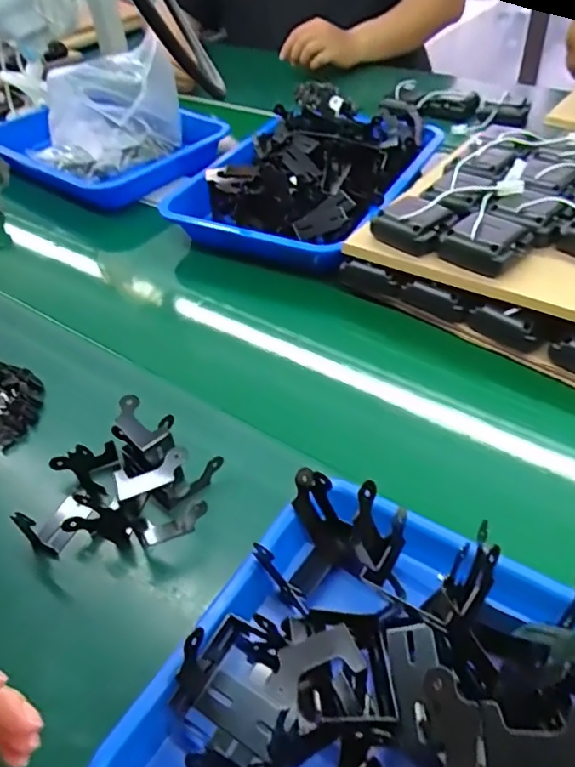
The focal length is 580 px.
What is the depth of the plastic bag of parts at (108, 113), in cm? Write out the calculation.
Opposite edges: (47, 103), (178, 103)
Physical span ~ 18.5 cm
Span in pixels = 178 - 47 = 131 px
Depth = focal length * physical span / span in pixels = 580 * 18.5 / 131 = 81.9 cm
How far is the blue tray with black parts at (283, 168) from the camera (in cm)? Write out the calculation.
Opposite edges: (159, 212), (441, 132)
Physical span ~ 37.8 cm
Span in pixels = sqrt((441 - 159)**2 + (212 - 132)**2) = 293 px
Depth = focal length * physical span / span in pixels = 580 * 37.8 / 293 = 74.8 cm
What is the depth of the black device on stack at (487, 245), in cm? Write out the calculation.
Opposite edges: (451, 228), (524, 254)
Physical span ~ 7.4 cm
Span in pixels = sqrt((524 - 451)**2 + (254 - 228)**2) = 77 px
Depth = focal length * physical span / span in pixels = 580 * 7.4 / 77 = 55.7 cm
